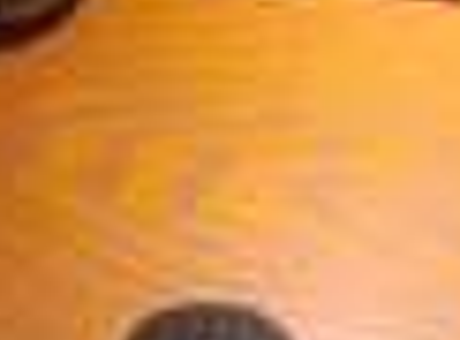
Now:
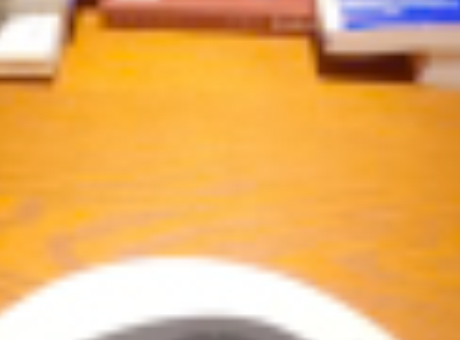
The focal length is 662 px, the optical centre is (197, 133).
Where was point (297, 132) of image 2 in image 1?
out of view
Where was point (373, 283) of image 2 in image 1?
out of view
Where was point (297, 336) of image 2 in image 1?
out of view
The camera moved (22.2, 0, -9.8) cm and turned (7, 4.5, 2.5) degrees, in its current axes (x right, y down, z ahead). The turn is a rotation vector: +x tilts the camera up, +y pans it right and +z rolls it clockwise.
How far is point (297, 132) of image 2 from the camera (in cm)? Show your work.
In image 1: out of view, so can't triangulate
Depth ≈ 43.1 cm
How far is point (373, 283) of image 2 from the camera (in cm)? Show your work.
In image 1: out of view, so can't triangulate
Depth ≈ 35.2 cm
